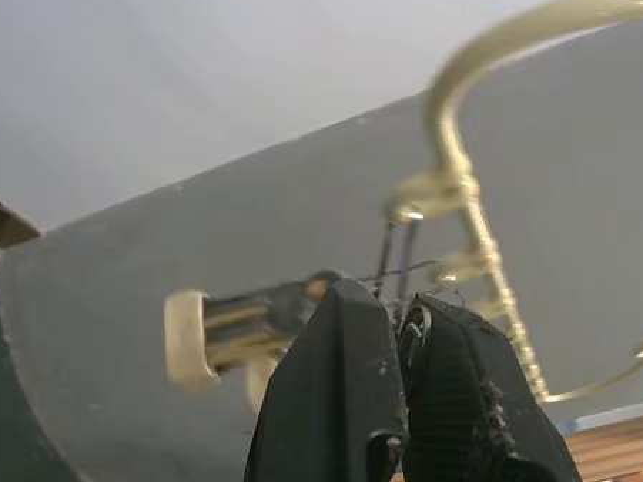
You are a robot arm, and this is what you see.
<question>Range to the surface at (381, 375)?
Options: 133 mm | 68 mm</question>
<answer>68 mm</answer>
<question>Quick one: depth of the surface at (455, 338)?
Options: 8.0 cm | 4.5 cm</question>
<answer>8.0 cm</answer>
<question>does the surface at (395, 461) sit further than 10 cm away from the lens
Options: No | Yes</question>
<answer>No</answer>
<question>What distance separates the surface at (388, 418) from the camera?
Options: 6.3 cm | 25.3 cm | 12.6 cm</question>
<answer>6.3 cm</answer>
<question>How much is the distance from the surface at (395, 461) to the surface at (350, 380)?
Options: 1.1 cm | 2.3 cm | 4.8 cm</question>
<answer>1.1 cm</answer>
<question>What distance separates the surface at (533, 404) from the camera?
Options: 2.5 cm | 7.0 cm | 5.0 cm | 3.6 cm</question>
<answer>7.0 cm</answer>
